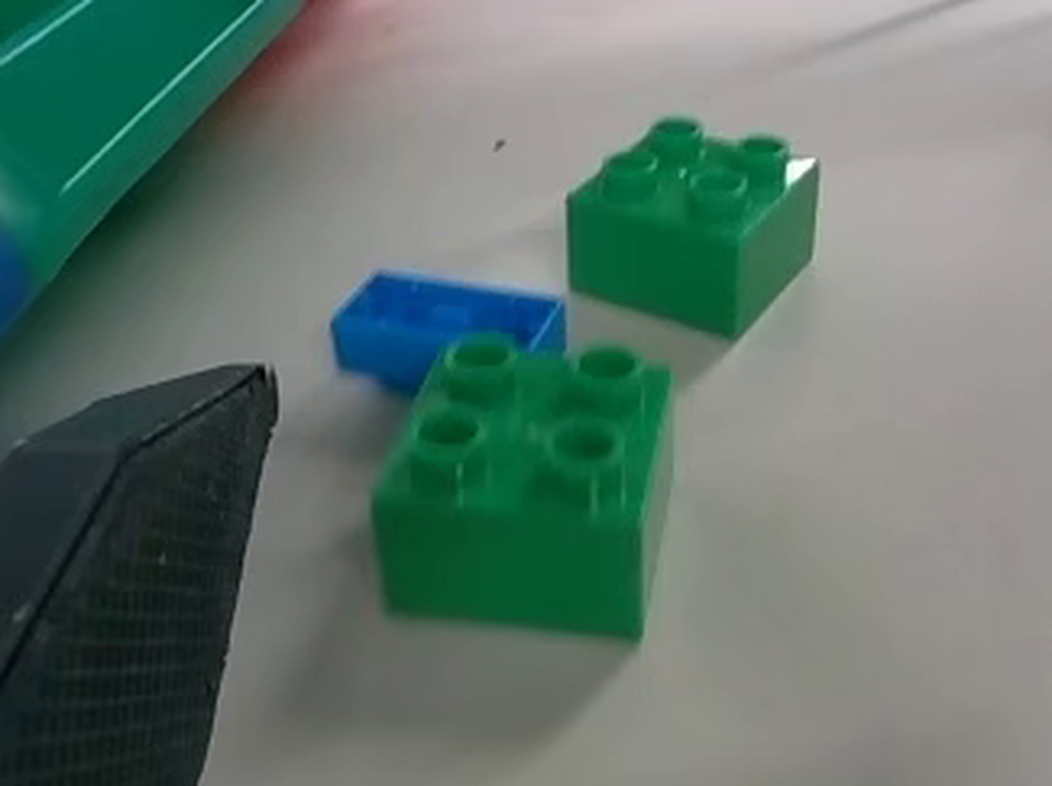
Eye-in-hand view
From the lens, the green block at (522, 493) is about 15.4 cm away.
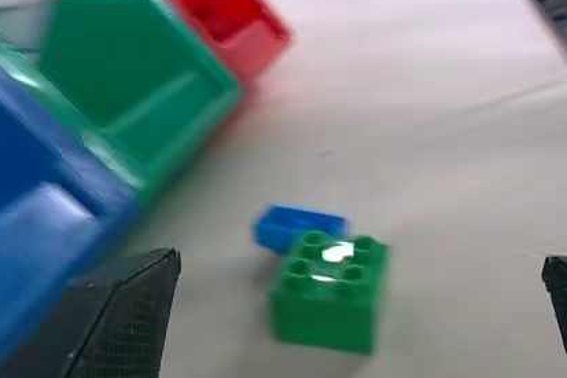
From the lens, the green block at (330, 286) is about 16.6 cm away.
